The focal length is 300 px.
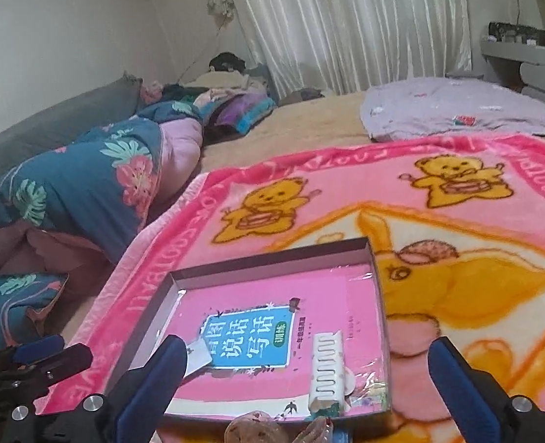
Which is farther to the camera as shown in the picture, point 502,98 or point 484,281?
point 502,98

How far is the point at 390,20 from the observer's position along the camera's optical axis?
2035mm

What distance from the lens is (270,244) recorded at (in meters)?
0.48

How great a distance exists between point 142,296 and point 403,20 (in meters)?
2.77

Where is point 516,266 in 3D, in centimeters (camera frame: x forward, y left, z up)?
(26.8, -28.7, -4.6)

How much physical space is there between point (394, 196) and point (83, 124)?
172.7cm

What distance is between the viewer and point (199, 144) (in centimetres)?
112.0

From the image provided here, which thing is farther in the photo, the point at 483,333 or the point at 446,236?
the point at 446,236

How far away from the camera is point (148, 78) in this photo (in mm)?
2091

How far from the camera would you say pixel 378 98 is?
1.21 meters

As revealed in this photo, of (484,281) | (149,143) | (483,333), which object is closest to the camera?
(483,333)

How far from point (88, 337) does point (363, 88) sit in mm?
2674

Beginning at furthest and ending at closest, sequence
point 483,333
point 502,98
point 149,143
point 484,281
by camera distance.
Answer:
point 502,98, point 149,143, point 484,281, point 483,333

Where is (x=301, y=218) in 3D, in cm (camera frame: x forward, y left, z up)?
(51.4, -5.0, 0.5)

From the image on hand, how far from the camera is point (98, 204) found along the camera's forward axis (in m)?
0.55

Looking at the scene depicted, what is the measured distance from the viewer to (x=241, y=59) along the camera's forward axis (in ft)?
8.30

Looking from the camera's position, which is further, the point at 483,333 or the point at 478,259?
the point at 478,259

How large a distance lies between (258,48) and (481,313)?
2816 mm

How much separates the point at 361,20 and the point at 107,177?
247.4 centimetres

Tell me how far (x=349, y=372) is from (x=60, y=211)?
569mm

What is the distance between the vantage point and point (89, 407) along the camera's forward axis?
63 mm

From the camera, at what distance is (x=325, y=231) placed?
460 millimetres

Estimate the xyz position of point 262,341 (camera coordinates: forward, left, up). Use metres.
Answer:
(0.311, 0.012, -0.130)
